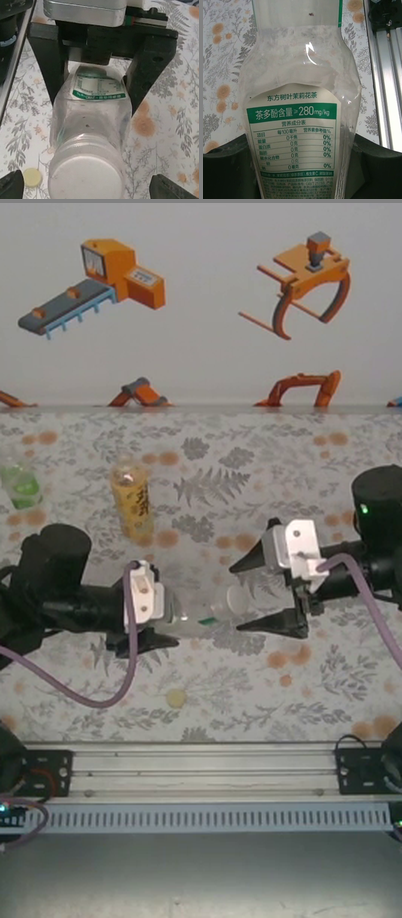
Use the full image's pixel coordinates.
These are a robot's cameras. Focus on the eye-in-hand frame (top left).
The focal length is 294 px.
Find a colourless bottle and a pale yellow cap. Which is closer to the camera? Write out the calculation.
Colourless bottle: pixel (88, 159), depth ≈ 14.2 cm
Pale yellow cap: pixel (31, 178), depth ≈ 46.9 cm
Compare the depths: 14.2 < 46.9
Closer: colourless bottle
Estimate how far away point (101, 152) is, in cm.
14.6
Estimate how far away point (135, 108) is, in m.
0.248
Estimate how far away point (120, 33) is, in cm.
20.2
